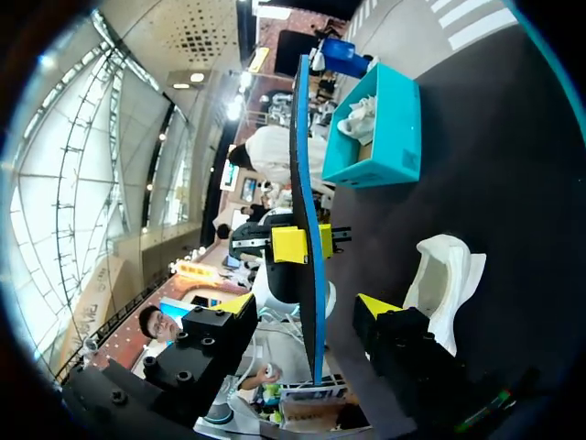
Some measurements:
Input: Need the closer of pixel 418,93 and pixel 212,236 to the camera.
Output: pixel 418,93
Input: what depth is pixel 271,80 at
Output: approximately 492.9 cm
Input: What's the length of the vector from pixel 373,278 to pixel 271,80?
Output: approximately 672.2 cm
Input: Give the depth of pixel 343,137 relative to the camera.
Output: approximately 69.7 cm
Input: distance from pixel 248,63 to pixel 185,308?
Output: approximately 672.2 cm
